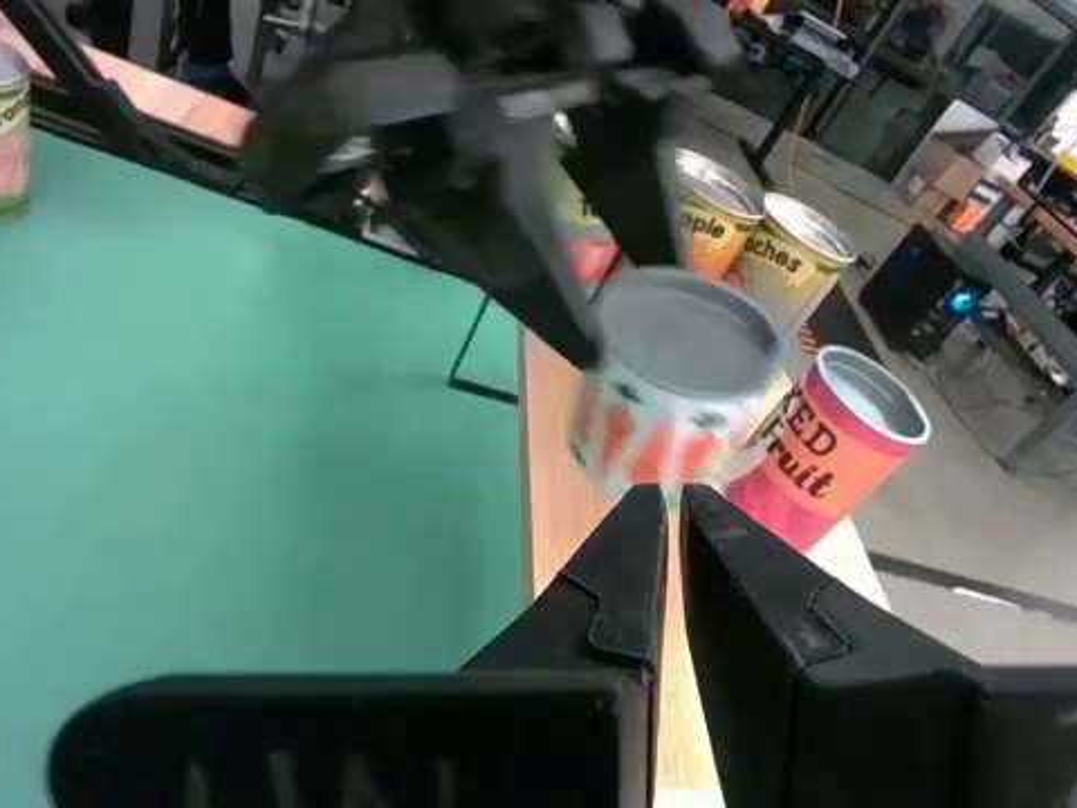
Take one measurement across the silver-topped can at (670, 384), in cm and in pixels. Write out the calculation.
Real size ≈ 5.3 cm
Edge pixels: (593, 371), (760, 400)
Size in pixels = √((760 − 593)² + (400 − 371)²) = 169 px
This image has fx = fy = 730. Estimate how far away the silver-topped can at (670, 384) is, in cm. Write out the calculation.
Distance = focal length × real size ÷ size in pixels = 730 × 5.3 ÷ 169 = 22.9 cm
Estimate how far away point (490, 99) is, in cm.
19.4
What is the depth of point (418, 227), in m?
0.217
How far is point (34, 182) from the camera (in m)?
0.505
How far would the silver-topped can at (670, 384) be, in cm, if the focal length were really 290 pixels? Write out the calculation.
Distance = focal length × real size ÷ size in pixels = 290 × 5.3 ÷ 169 = 9.1 cm
